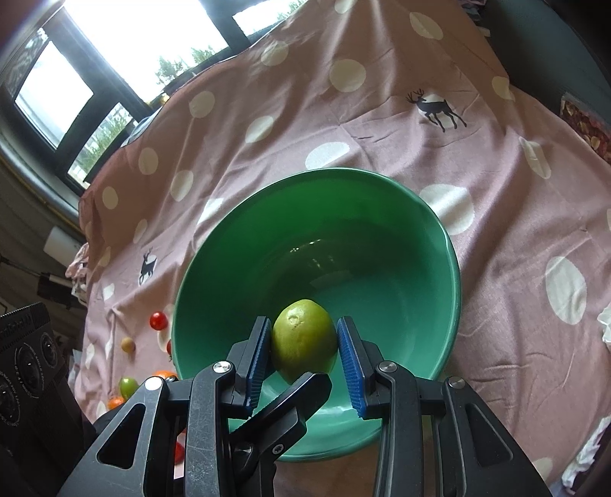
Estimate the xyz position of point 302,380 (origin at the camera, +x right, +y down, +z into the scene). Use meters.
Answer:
(-0.001, 0.048, 0.088)

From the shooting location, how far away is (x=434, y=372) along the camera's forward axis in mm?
85

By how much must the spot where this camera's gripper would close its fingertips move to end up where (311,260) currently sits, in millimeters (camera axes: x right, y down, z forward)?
(5, -38, 101)

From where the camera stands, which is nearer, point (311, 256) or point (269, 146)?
point (311, 256)

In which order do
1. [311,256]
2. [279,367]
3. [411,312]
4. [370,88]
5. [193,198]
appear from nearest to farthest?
1. [279,367]
2. [411,312]
3. [311,256]
4. [370,88]
5. [193,198]

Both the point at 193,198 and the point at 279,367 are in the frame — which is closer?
the point at 279,367

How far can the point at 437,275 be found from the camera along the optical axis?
0.410ft

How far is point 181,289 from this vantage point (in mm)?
185

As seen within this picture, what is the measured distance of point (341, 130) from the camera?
0.33m

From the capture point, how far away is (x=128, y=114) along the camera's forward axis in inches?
30.73

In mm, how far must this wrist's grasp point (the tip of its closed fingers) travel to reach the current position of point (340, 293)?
86

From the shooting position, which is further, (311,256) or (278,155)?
(278,155)

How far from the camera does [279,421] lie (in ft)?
0.24

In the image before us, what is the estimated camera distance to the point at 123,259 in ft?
1.59

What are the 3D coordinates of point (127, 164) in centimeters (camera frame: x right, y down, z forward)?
(-47.0, -26.0, 45.3)

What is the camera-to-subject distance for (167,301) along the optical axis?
0.30 m

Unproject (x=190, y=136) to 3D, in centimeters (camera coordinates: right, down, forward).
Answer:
(-25.5, -28.0, 42.7)

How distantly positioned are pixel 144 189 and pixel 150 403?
0.62 m

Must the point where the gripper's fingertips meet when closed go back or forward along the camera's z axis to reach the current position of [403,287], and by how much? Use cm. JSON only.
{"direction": "forward", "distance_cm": 4.7}

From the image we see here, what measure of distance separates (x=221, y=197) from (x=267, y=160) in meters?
0.10

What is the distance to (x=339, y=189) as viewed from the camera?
0.19 metres

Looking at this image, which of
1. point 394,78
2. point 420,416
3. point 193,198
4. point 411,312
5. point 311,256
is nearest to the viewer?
point 420,416

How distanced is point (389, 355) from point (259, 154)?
1.219ft

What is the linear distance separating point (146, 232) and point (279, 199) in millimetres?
456

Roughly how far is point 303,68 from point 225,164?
0.25 m

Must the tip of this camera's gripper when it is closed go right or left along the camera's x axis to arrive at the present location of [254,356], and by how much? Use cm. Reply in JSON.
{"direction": "left", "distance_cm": 2.1}

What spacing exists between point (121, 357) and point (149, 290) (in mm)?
147
